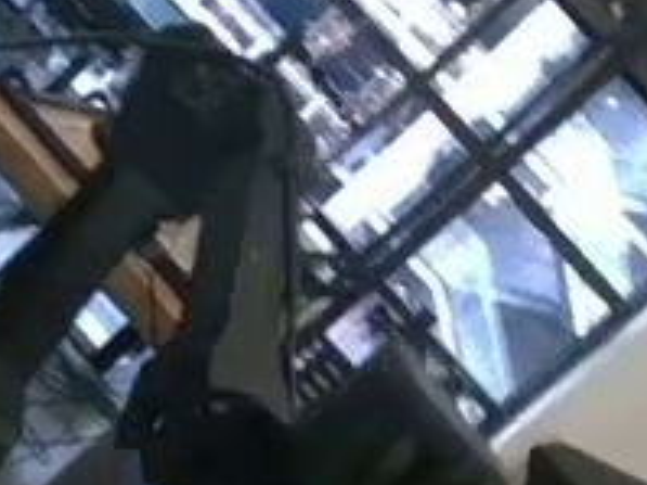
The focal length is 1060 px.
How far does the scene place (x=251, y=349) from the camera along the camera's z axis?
1.563 ft

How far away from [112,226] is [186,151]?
6.3 cm

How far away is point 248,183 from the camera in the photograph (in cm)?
54.4

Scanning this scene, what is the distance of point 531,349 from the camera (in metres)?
4.700

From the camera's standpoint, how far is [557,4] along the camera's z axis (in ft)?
14.930

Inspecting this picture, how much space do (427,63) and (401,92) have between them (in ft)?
0.538

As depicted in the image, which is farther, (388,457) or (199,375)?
(199,375)

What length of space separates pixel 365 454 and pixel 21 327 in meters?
0.287

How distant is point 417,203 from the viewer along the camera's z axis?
4.466m

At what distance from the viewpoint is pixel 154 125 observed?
596mm

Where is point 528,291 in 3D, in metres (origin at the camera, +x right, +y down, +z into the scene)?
(0.888, 0.219, 4.697)

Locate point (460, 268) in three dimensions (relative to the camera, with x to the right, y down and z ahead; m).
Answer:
(0.589, 0.119, 4.688)

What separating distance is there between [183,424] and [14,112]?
1656 millimetres

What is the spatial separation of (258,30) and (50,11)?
0.861 m

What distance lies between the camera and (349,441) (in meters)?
0.402

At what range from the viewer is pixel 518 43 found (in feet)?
14.805

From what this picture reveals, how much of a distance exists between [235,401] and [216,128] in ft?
0.642

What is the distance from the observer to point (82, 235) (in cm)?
60.4

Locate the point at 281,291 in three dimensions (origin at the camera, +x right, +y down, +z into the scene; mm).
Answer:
(-22, 24, 515)
